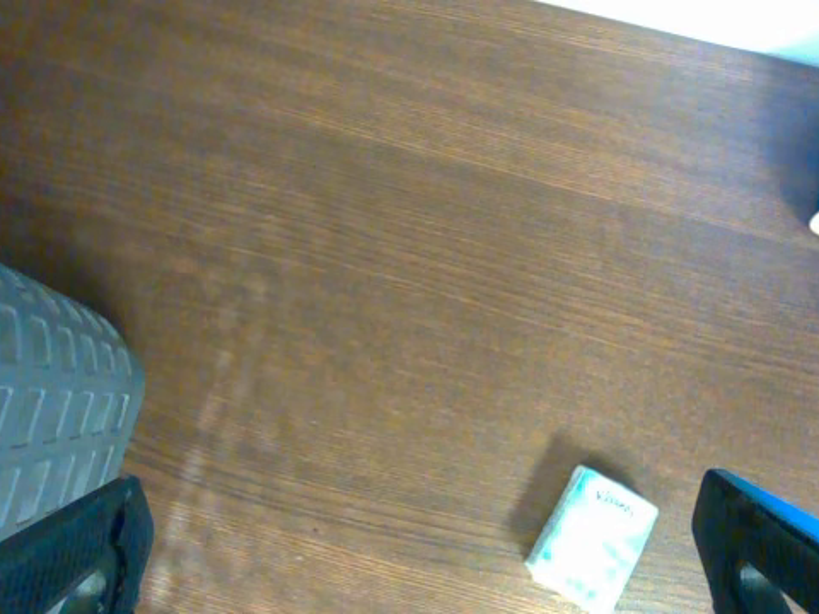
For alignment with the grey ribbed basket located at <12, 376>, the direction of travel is left.
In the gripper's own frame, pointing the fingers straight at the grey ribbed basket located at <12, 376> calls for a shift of 16.9 centimetres left and 5.1 centimetres down.
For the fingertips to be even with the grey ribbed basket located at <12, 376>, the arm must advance 11.8 centimetres.
